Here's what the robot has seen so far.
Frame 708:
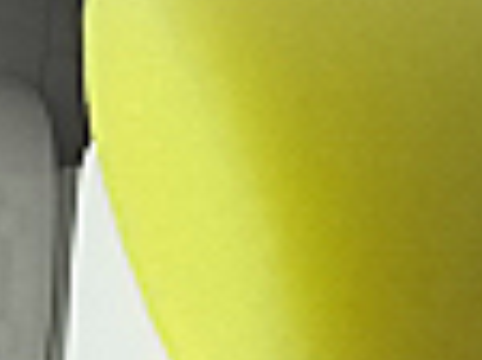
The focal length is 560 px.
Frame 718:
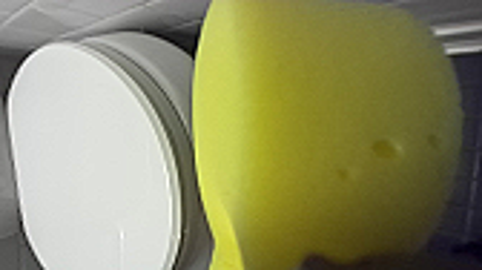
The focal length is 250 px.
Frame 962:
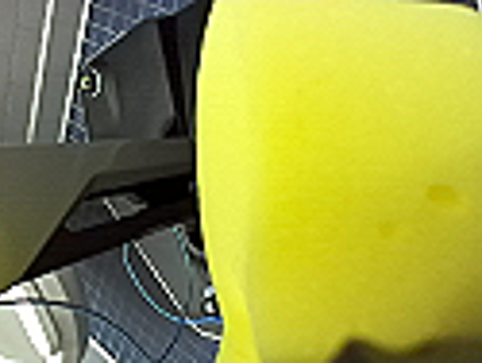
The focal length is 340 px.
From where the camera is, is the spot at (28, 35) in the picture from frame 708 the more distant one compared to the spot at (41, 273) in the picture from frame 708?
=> Yes
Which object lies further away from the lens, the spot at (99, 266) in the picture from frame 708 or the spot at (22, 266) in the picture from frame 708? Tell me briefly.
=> The spot at (22, 266) in the picture from frame 708 is farther.
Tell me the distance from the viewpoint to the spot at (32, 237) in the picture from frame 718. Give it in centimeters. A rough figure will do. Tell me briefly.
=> The depth is 44 centimeters.
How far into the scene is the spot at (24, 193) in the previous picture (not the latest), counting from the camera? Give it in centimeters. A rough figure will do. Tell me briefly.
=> It's roughly 45 centimeters from the lens.
